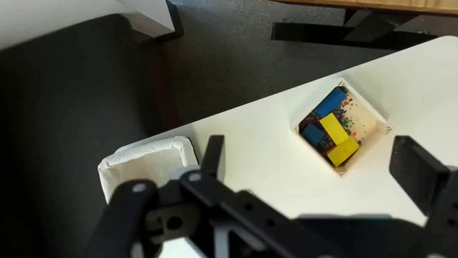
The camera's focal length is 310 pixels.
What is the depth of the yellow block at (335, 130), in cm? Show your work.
True span ≈ 5.7 cm
Edge pixels: (325, 116), (343, 141)
Span in the image = √((343 - 325)² + (141 - 116)²) = 31 px
Distance = focal length × true span / span in the image = 310 × 5.7 / 31 = 57.0 cm
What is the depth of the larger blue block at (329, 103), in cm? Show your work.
True span ≈ 6.3 cm
Edge pixels: (318, 114), (343, 91)
Span in the image = √((343 - 318)² + (114 - 91)²) = 34 px
Distance = focal length × true span / span in the image = 310 × 6.3 / 34 = 57.4 cm
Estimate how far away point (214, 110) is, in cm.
141.3
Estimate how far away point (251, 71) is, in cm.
137.3
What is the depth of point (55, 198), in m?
0.974
